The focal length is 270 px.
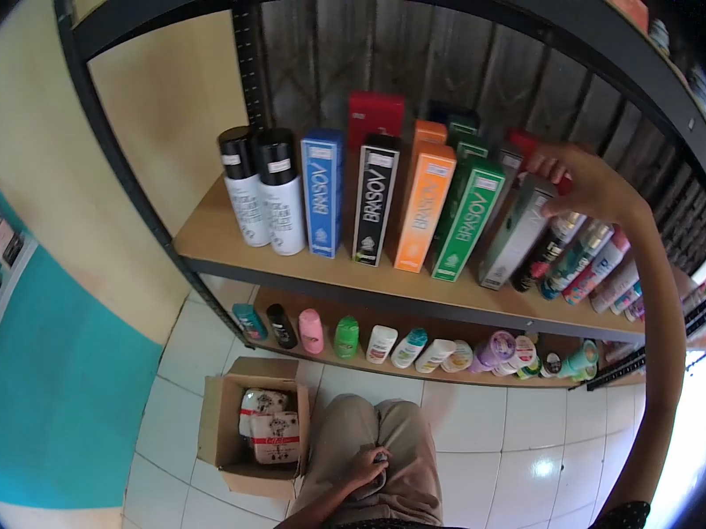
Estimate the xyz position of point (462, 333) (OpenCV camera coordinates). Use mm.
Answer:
(293, 181, 665)

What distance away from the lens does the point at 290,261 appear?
1.267ft

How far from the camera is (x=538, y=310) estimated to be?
344 millimetres

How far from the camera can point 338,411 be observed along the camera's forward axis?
1.918 feet

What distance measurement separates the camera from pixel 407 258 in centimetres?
35.6

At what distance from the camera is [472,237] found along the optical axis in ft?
0.977

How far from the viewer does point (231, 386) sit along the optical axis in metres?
0.562

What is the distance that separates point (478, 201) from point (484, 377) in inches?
24.71

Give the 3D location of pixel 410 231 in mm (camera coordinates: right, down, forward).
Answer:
(69, -40, 319)

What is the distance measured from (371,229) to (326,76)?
1.898 ft

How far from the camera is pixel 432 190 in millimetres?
270

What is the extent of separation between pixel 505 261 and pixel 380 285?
0.182 meters

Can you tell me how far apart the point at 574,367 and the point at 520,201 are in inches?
29.16

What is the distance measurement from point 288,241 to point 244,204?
0.259 feet

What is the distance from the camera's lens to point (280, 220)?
32.0 cm

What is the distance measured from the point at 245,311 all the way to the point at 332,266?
1.023 ft

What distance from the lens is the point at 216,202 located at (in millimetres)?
434

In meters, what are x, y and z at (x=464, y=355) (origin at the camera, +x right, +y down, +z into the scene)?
(0.295, 0.234, 0.643)
